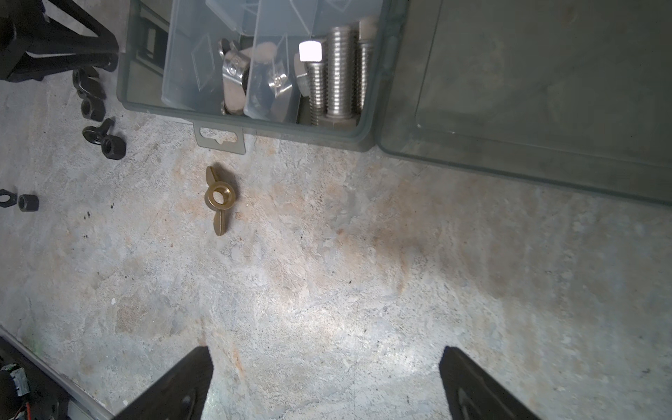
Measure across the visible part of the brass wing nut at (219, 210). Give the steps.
Real span: about 4.6 cm
Endpoints: (218, 235), (221, 180)
Span in the image = sqrt((221 - 218)^2 + (235 - 180)^2) = 55 px
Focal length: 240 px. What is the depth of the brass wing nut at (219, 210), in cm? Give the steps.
Distance = focal length * real span / span in the image = 240 * 4.6 / 55 = 20.1 cm
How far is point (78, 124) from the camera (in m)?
0.290
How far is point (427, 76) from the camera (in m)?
0.152
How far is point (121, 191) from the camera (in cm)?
26.6
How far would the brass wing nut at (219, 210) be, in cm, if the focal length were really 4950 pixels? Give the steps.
Distance = focal length * real span / span in the image = 4950 * 4.6 / 55 = 414.0 cm
